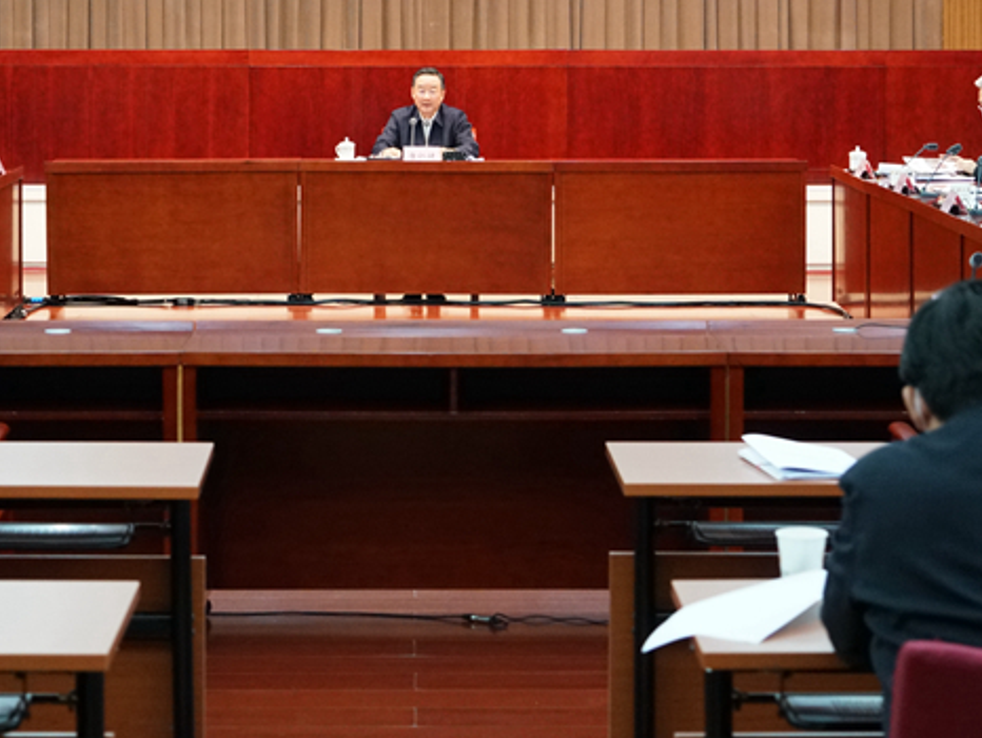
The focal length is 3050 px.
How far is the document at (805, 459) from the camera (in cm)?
623.4
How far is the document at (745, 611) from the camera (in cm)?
444.6
